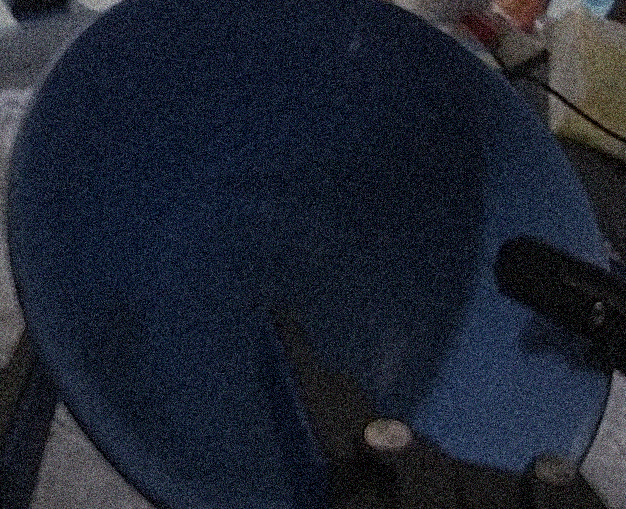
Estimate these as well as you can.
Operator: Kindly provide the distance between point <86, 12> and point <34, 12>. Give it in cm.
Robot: 3.0
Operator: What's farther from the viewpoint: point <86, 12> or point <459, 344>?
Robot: point <86, 12>
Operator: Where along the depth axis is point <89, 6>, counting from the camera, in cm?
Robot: 29.2
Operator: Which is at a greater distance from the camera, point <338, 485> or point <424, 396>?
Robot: point <424, 396>
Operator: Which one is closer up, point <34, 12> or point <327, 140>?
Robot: point <327, 140>
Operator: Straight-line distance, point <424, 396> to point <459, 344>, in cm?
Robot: 2.0
